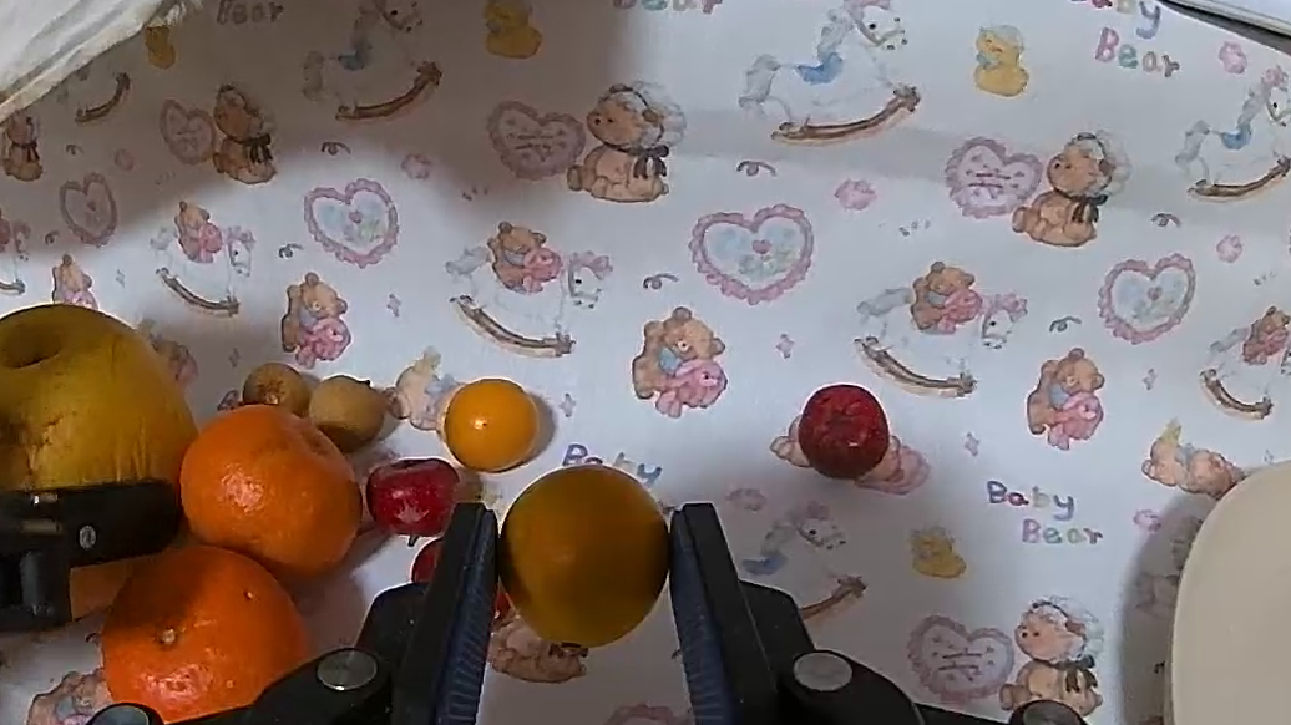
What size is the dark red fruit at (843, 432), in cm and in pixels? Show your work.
True span ≈ 2.8 cm
Edges: (825, 476), (863, 388)
Span in pixels = √((863 - 825)² + (476 - 388)²) = 96 px
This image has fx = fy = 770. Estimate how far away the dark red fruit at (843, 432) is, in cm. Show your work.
Distance = focal length × true span / span in pixels = 770 × 2.8 / 96 = 22.5 cm
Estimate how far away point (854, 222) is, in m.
0.208
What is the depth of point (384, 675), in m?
0.075
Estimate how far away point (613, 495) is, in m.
0.118
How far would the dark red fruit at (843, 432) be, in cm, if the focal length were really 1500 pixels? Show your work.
Distance = focal length × true span / span in pixels = 1500 × 2.8 / 96 = 43.8 cm
